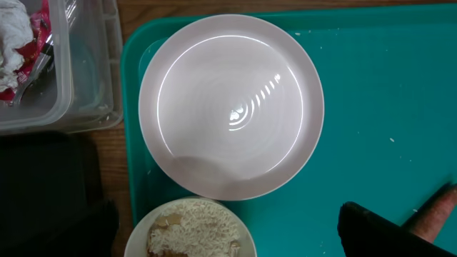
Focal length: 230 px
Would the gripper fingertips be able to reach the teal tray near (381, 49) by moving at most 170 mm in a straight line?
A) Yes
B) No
B
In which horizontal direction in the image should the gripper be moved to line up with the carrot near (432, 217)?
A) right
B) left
A
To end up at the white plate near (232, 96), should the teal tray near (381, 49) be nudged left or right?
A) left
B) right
A
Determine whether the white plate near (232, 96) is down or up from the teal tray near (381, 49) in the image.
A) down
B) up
A
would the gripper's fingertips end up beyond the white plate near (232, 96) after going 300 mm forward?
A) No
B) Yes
B
